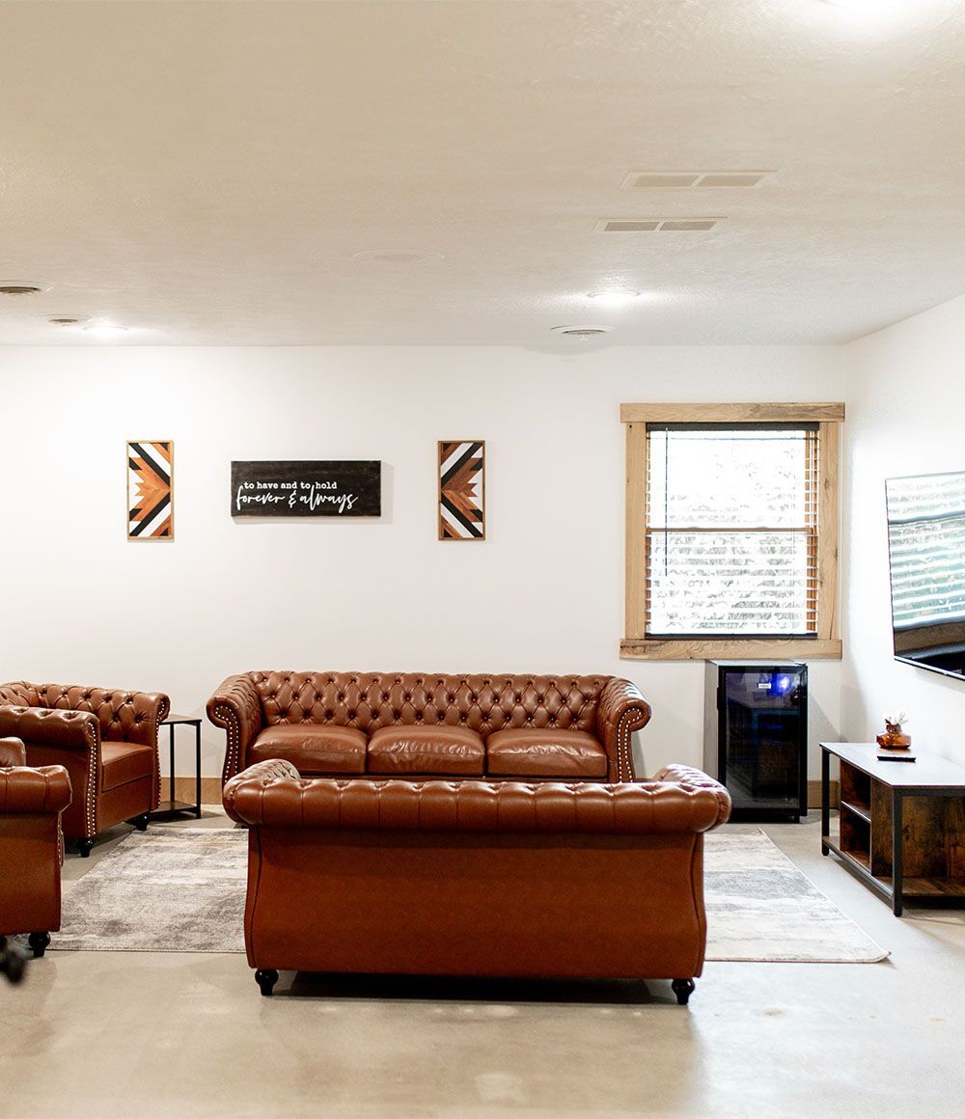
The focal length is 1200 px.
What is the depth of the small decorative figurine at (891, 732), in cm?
648.4
